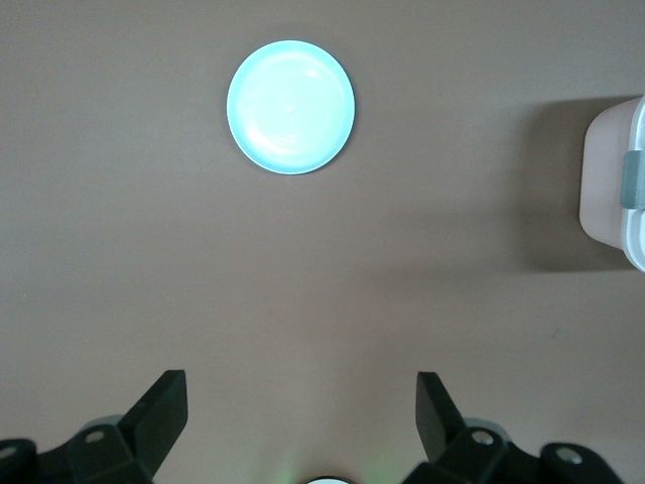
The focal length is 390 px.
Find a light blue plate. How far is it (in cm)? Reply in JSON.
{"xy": [289, 105], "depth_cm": 56.9}
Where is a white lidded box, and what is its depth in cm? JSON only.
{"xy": [615, 170], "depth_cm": 48.1}
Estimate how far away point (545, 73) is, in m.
0.556
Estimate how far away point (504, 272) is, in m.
0.613
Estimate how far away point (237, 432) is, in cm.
68.2
